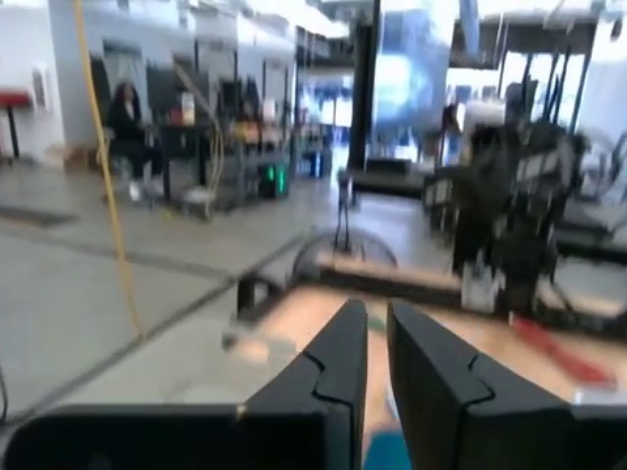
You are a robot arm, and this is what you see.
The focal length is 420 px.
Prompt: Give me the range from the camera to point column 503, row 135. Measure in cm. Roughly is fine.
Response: 50

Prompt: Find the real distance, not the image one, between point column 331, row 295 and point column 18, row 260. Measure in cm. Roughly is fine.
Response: 325

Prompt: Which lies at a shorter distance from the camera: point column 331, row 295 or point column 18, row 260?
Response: point column 331, row 295

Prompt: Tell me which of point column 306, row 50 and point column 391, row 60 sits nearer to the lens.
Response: point column 391, row 60

